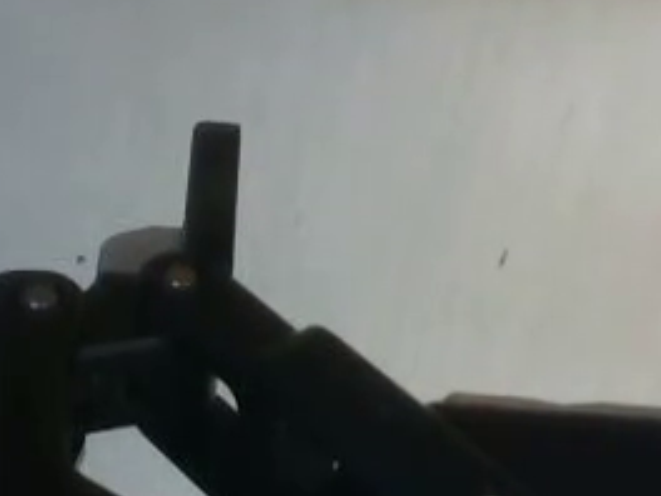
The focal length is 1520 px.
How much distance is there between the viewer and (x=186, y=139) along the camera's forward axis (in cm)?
40.5

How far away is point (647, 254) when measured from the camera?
425 millimetres

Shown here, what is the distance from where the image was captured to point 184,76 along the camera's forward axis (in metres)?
0.399

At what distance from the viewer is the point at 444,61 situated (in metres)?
0.400

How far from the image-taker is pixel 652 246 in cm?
42.4

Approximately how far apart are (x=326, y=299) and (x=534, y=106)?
0.252 ft

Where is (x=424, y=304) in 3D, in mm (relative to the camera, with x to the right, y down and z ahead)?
(26, 16, 427)

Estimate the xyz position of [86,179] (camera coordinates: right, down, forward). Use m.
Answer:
(-0.065, -0.018, 0.409)

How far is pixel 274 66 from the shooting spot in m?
0.399

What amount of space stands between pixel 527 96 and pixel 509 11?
0.023 m

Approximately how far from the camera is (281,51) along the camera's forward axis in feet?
1.305

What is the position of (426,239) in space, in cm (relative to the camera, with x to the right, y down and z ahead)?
(2.6, -0.2, 42.0)

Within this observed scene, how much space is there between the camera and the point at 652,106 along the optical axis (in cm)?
40.8

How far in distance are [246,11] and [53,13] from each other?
4.9cm

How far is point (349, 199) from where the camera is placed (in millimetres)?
414
